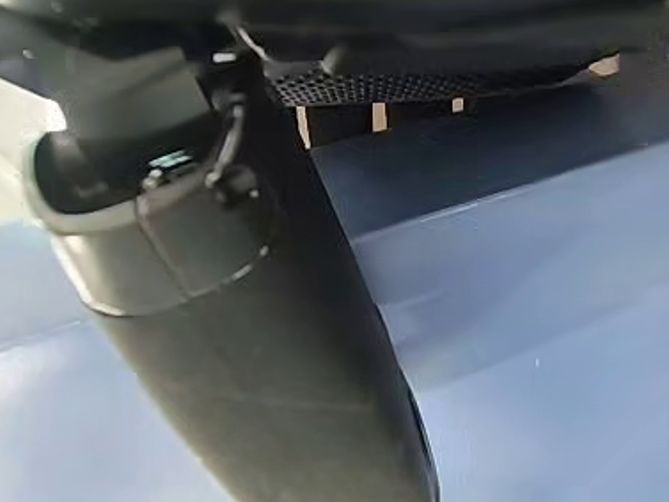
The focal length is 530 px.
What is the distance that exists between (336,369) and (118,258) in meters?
0.03

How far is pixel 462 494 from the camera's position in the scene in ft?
0.52

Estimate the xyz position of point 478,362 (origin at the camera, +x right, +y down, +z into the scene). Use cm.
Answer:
(3.2, 2.4, 11.7)

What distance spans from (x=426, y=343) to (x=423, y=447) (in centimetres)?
2.3

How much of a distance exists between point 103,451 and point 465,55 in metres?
0.14

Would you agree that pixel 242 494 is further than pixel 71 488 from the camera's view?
No

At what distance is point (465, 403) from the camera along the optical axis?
0.417ft

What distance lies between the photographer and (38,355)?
0.12 m

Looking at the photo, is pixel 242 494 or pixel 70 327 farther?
pixel 70 327

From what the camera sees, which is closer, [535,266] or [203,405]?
[203,405]

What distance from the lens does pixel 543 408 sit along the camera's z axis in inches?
5.07

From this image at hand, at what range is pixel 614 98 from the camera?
0.10m

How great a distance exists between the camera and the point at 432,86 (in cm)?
8.4

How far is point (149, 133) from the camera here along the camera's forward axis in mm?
65

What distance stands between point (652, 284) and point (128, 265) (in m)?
0.10

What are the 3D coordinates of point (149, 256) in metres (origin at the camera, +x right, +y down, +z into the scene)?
(-0.021, 0.001, 0.064)

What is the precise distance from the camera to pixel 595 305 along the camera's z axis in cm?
10.8

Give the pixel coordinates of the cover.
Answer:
[650,389]
